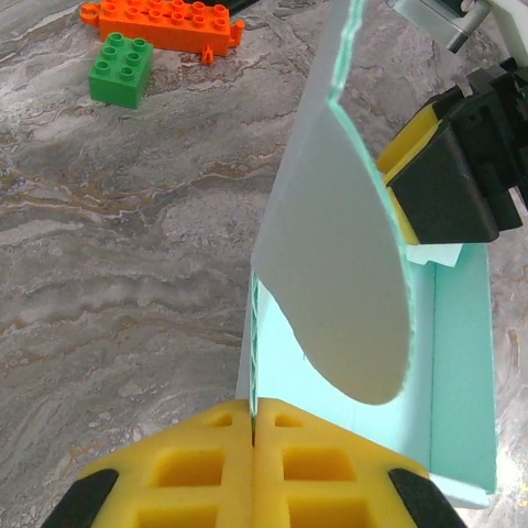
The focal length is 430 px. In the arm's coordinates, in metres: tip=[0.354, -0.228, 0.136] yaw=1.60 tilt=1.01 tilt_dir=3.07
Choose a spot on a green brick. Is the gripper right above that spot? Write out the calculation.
Green brick: at (119, 77)
Going straight down, the gripper lands at: (209, 481)
Offset right in the picture ~ -0.071 m
Offset up in the picture ~ 0.232 m
Picture right, in the arm's axes = (cos(yaw), sin(yaw)) = (cos(1.60), sin(1.60)) = (-0.029, 1.000)
Picture up, in the arm's axes = (-sin(yaw), cos(yaw)) = (-1.000, -0.029)
Move = offset right * picture right + offset up * picture up = -0.071 * (-0.029, 1.000) + 0.232 * (-1.000, -0.029) = (-0.230, -0.078) m
Target = tip + move = (0.354, -0.228) + (-0.230, -0.078) = (0.124, -0.306) m
Distance to move = sqrt((-0.230)**2 + (-0.078)**2) = 0.243 m
Lined up (within 0.02 m)? 0.243 >= 0.02, so no
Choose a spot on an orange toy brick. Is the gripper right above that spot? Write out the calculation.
Orange toy brick: at (172, 24)
Going straight down, the gripper lands at: (209, 481)
Offset right in the picture ~ -0.044 m
Offset up in the picture ~ 0.300 m
Picture right, in the arm's axes = (cos(yaw), sin(yaw)) = (cos(1.60), sin(1.60)) = (-0.029, 1.000)
Picture up, in the arm's axes = (-sin(yaw), cos(yaw)) = (-1.000, -0.029)
Move = offset right * picture right + offset up * picture up = -0.044 * (-0.029, 1.000) + 0.300 * (-1.000, -0.029) = (-0.299, -0.053) m
Target = tip + move = (0.354, -0.228) + (-0.299, -0.053) = (0.055, -0.281) m
Distance to move = sqrt((-0.299)**2 + (-0.053)**2) = 0.304 m
Lined up (within 0.02 m)? 0.304 >= 0.02, so no
